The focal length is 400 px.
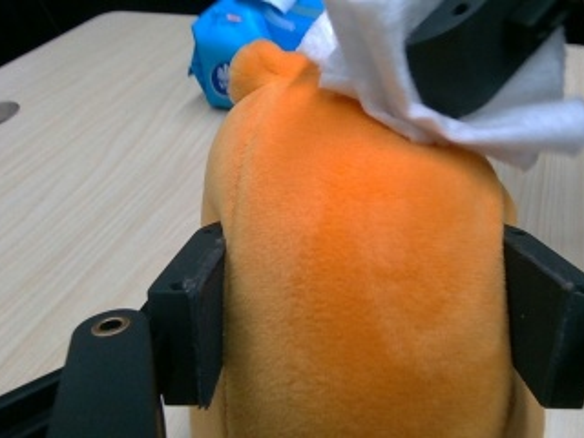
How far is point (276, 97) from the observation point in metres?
0.089

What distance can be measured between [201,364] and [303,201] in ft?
0.114

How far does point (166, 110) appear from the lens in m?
0.350

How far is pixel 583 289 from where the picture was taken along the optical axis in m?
0.065

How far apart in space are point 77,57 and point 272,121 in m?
0.461

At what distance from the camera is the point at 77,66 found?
435 mm

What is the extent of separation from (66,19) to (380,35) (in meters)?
1.470

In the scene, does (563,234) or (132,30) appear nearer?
(563,234)

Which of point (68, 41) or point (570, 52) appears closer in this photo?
point (570, 52)

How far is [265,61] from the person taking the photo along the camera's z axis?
9.6cm

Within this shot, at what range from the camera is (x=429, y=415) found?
69mm

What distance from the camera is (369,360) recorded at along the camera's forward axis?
2.76 inches

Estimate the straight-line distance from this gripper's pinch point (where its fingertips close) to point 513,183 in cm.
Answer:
17.9

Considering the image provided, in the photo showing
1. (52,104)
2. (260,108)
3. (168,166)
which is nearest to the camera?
(260,108)

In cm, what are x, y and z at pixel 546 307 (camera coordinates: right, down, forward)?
(4.6, 1.6, 6.8)

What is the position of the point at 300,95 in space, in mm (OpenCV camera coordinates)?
(2, -27, 87)

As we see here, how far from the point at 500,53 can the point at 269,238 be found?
58 mm

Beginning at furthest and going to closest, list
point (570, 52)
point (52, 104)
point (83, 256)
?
point (52, 104) > point (570, 52) > point (83, 256)

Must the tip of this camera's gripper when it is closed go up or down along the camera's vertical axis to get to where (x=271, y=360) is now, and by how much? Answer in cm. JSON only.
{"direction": "down", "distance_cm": 1.9}

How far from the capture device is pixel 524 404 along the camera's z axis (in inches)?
3.06

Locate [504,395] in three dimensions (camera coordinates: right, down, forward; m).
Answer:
(0.042, 0.035, 0.074)

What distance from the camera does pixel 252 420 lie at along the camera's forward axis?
0.238 ft

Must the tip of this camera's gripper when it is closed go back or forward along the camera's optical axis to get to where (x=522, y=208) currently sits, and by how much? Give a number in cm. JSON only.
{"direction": "forward", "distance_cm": 11.3}

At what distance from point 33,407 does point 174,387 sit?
0.066 feet

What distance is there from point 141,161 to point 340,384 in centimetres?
27.3

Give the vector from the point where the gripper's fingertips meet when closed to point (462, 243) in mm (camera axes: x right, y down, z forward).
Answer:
(15, -3, -37)
